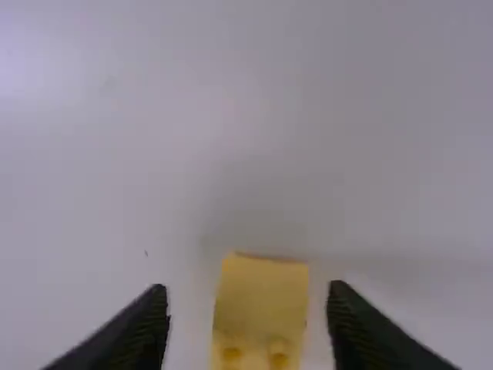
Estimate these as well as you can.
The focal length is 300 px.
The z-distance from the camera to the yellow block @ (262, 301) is 9.7 cm.
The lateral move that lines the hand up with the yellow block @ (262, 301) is 0.4 cm to the right.
